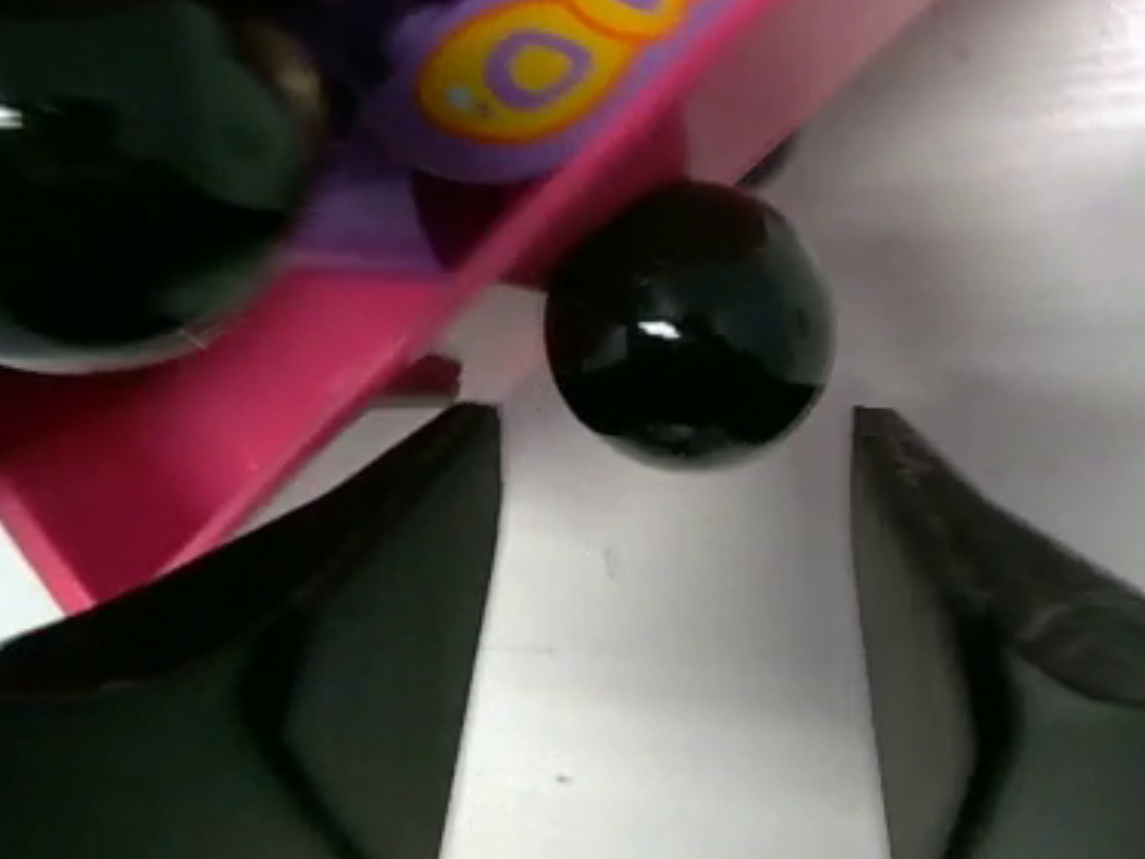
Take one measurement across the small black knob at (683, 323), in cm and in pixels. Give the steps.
Actual size ≈ 2.8 cm
Endpoints: (615, 221), (765, 445)
Size in the image = √((765 - 615)² + (445 - 221)²) = 270 px
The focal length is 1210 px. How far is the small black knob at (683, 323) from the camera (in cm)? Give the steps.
Depth = focal length · actual size / size in the image = 1210 · 2.8 / 270 = 12.5 cm
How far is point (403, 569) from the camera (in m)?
0.103
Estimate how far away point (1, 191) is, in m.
0.069
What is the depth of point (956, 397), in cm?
21.4
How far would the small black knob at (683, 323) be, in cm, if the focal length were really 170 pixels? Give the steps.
Depth = focal length · actual size / size in the image = 170 · 2.8 / 270 = 1.8 cm
